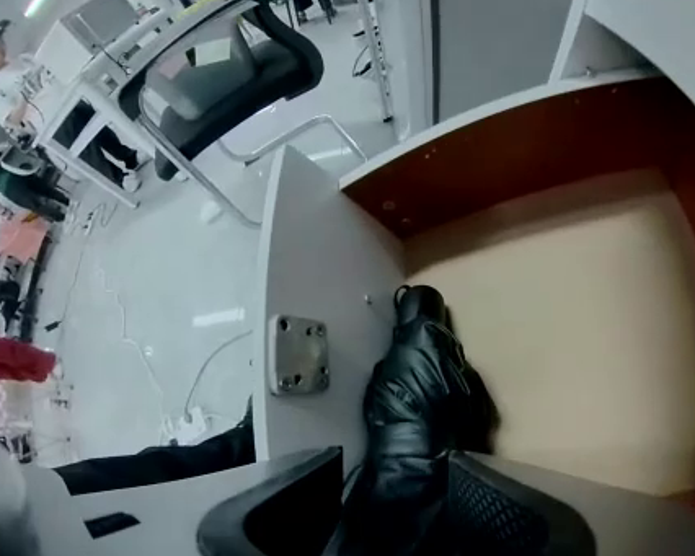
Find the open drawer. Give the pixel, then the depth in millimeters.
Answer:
(589, 349), 130 millimeters

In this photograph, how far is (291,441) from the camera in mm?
119

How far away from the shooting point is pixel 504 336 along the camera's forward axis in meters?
0.178

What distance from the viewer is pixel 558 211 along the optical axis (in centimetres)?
17.5

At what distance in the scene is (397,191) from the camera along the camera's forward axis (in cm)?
21.4

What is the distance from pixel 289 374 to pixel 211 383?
2.890 ft

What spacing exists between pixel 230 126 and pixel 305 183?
0.570 m

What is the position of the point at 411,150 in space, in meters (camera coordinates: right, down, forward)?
(0.045, -0.097, 0.176)

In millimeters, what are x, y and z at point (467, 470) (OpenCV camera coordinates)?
(39, 63, 59)

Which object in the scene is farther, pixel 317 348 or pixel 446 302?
pixel 446 302

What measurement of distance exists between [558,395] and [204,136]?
2.654ft

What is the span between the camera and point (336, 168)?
989 millimetres

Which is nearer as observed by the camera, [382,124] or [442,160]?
[442,160]

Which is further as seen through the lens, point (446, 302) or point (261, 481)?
point (446, 302)

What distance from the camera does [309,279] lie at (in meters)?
0.163

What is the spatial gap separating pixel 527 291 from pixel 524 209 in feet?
0.259

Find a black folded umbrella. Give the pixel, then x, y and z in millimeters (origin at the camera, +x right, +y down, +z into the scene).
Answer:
(418, 401), at (40, 71, 125)

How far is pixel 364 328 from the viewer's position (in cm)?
18.8

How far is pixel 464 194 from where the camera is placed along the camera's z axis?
0.208 m
